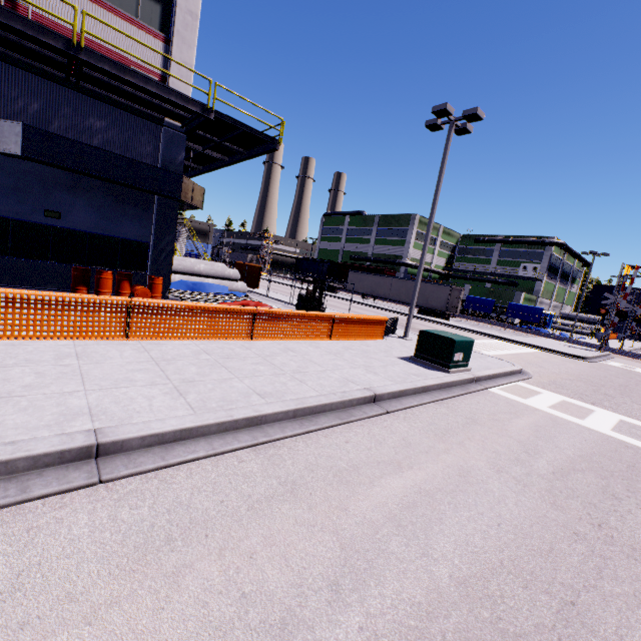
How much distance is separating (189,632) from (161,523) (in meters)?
1.07

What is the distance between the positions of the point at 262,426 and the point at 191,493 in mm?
1689

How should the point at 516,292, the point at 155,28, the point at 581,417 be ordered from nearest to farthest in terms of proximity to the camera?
1. the point at 581,417
2. the point at 155,28
3. the point at 516,292

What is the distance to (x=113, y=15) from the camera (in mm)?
12242

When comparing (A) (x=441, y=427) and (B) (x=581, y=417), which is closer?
(A) (x=441, y=427)

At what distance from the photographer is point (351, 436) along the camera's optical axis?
549cm

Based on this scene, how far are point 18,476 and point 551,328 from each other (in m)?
71.1

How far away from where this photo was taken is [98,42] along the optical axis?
12.1m

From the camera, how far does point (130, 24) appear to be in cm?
1261

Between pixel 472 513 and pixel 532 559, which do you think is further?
pixel 472 513

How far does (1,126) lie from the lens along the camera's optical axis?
34.4ft

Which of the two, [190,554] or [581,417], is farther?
[581,417]

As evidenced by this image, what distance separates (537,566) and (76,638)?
414 centimetres

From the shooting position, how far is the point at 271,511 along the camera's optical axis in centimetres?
350

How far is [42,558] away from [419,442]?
509 cm

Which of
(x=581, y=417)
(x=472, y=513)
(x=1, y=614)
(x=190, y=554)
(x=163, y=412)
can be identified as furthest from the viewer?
(x=581, y=417)

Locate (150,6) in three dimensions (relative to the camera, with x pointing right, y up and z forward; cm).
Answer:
(-687, 1271, 1298)

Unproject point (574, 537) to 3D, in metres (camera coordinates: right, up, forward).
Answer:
(3.13, -2.67, 3.95)

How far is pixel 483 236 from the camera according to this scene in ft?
200

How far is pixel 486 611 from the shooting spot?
280 cm

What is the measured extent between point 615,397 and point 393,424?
1150 centimetres

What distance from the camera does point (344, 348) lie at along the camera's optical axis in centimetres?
1104

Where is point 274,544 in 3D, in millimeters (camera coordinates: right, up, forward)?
(-440, -2161, 3094)
